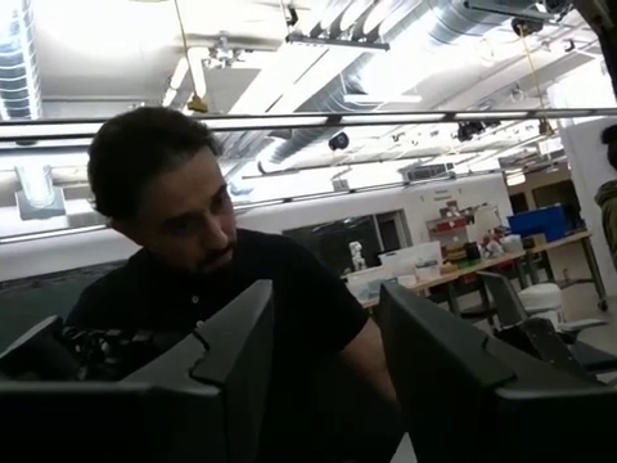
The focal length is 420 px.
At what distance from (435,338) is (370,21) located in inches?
111.90

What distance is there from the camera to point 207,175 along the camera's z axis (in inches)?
21.91

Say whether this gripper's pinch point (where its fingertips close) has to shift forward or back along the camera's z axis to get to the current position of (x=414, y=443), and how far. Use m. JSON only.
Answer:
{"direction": "back", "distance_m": 0.024}

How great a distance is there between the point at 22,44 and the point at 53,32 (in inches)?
16.63

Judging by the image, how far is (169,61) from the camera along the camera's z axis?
317.1cm

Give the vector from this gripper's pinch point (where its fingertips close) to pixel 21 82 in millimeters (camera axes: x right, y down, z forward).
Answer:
(-1810, -950, 2412)

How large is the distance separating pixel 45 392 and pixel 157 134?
21.09 inches

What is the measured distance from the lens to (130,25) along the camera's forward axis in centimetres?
264.6

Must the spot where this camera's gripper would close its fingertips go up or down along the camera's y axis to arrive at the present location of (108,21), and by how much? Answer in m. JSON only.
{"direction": "up", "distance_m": 1.341}

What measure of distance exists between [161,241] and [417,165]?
18.058ft

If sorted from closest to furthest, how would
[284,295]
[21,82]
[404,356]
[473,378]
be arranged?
[473,378]
[404,356]
[284,295]
[21,82]

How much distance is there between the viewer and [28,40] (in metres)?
2.188

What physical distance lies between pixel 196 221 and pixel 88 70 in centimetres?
311.2

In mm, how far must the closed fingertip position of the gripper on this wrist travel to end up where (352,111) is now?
3622

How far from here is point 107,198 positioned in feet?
1.750

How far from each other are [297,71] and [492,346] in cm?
322.6

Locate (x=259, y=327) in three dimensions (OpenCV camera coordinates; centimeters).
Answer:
(-1.0, 1.8, 7.9)

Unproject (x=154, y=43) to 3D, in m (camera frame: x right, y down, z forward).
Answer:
(-1.097, -1.343, 2.913)

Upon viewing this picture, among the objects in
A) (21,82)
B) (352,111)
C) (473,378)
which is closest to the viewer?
(473,378)

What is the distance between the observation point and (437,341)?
0.074 m

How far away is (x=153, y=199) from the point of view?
0.528 metres

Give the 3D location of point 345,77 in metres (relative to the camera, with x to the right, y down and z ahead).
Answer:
(0.288, -1.224, 3.326)

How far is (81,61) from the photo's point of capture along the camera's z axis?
290.0cm

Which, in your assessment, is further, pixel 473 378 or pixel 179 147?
pixel 179 147

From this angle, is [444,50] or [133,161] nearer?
[133,161]

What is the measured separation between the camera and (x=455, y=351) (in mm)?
70

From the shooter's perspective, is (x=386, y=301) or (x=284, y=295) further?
(x=284, y=295)
